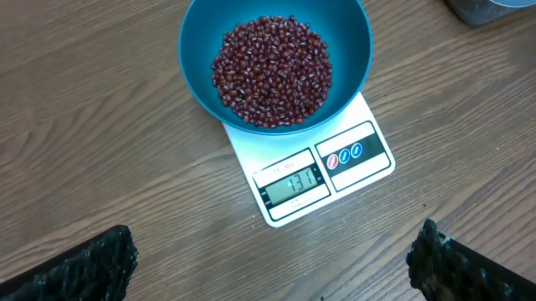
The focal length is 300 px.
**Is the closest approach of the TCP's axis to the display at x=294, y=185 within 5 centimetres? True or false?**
False.

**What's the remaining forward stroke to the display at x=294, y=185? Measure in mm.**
About 188 millimetres, forward only.

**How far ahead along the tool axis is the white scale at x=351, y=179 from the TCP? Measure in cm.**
The white scale at x=351, y=179 is 19.3 centimetres ahead.

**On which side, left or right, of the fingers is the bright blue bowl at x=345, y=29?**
right

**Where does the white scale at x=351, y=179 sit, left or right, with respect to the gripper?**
Hmm, right.

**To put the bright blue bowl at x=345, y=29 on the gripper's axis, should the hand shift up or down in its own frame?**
It's up in the gripper's frame.

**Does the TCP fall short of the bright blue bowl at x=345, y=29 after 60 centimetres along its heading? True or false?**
False.

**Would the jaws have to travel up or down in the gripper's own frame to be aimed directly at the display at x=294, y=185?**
In the tool frame, pointing straight at the display at x=294, y=185 requires the gripper to move down.

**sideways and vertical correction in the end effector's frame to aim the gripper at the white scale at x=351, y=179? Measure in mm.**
You'd move 78 millimetres to the right and 105 millimetres down.

